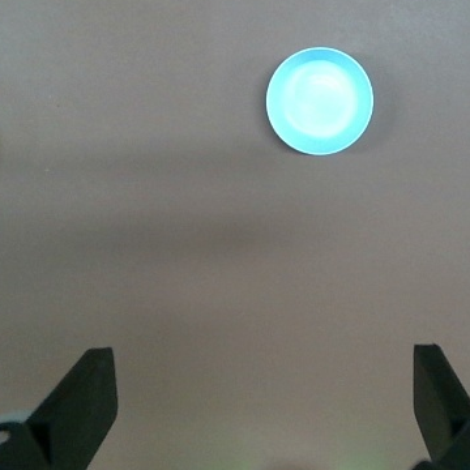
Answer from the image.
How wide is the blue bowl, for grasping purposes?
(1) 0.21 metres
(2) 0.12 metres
2

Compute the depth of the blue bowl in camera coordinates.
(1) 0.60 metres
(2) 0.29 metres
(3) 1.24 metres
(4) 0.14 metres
1

